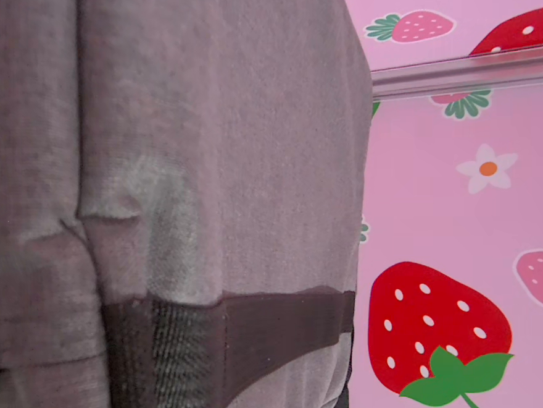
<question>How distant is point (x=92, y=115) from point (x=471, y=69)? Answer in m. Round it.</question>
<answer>0.70 m</answer>
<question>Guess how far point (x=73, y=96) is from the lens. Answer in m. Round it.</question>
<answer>0.06 m</answer>
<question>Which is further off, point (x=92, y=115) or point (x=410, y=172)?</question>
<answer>point (x=410, y=172)</answer>
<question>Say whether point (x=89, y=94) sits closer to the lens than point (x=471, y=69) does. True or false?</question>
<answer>true</answer>
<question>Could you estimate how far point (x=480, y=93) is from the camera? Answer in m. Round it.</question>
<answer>0.70 m</answer>
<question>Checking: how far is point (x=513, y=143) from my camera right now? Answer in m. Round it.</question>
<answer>0.68 m</answer>
